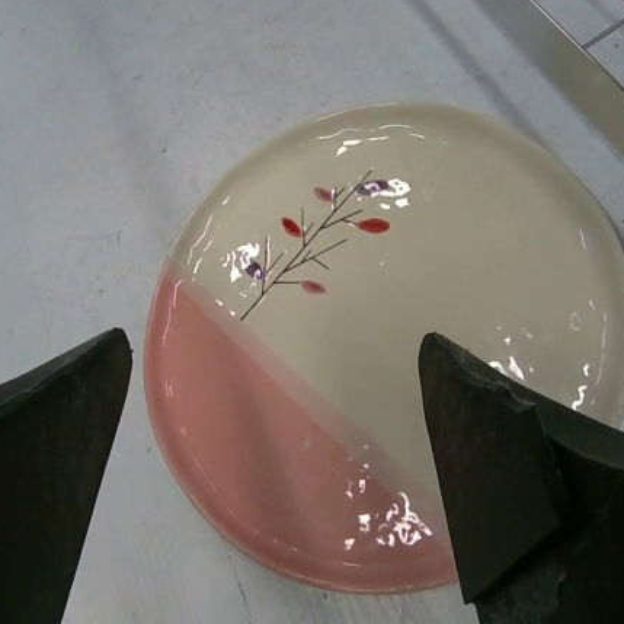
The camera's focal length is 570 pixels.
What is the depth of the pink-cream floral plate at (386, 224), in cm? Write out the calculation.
Real span ≈ 21.3 cm
Edges: (201, 510), (563, 164)
Span in the image = sqrt((563 - 201)^2 + (510 - 164)^2) = 501 px
Depth = focal length * real span / span in the image = 570 * 21.3 / 501 = 24.2 cm
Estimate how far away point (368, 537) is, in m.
0.218
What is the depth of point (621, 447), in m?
0.077
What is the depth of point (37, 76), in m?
0.411
